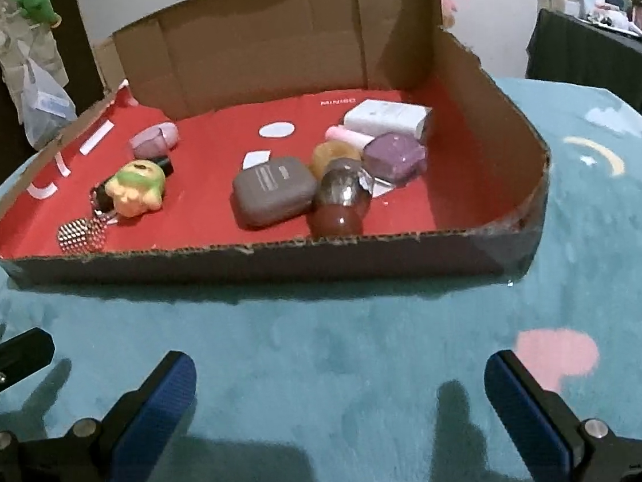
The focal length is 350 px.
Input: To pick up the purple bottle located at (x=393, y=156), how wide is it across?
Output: About 0.041 metres.
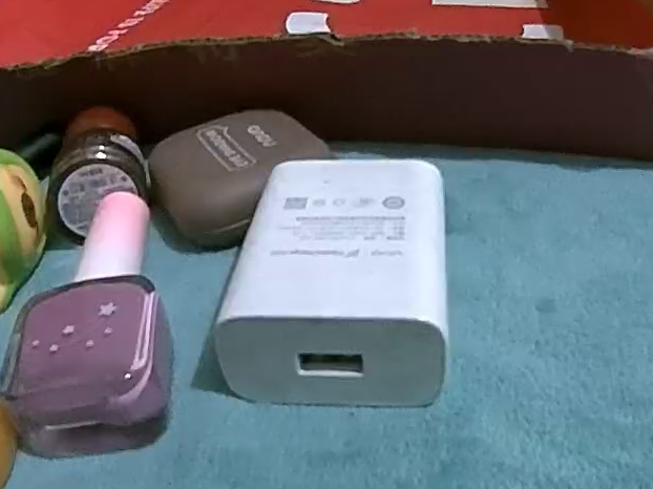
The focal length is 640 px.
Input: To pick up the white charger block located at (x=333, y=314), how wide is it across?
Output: About 0.043 metres.
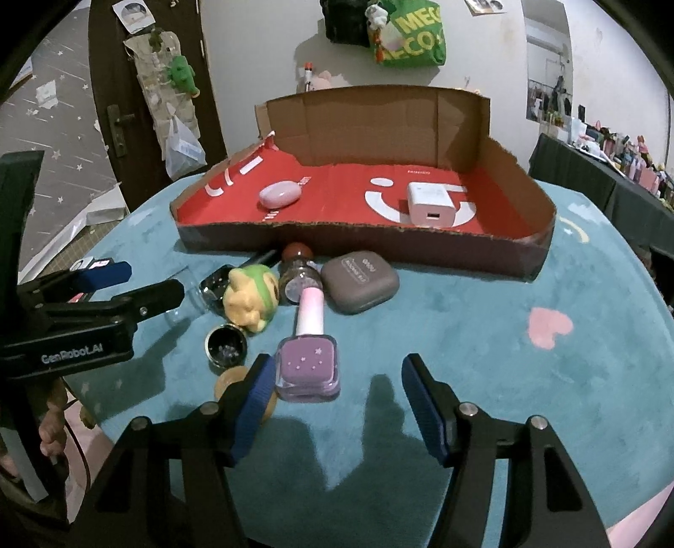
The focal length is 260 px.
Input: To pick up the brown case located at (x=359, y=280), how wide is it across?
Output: About 0.049 metres.
